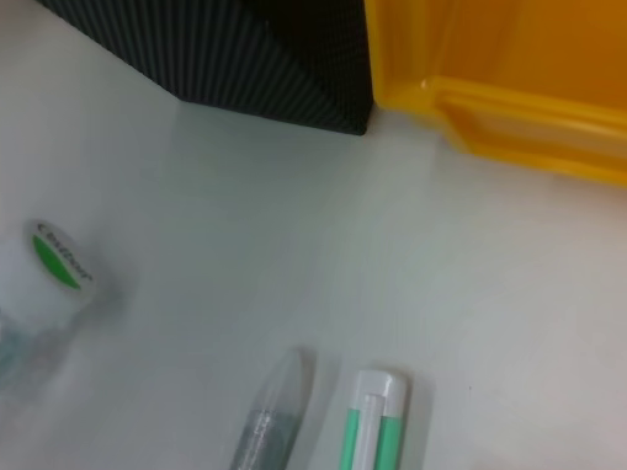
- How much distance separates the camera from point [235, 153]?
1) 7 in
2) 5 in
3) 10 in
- 3
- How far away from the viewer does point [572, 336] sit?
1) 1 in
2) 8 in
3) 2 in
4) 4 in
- 2
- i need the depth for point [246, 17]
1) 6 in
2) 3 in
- 1
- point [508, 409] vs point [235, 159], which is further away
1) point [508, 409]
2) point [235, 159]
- 2
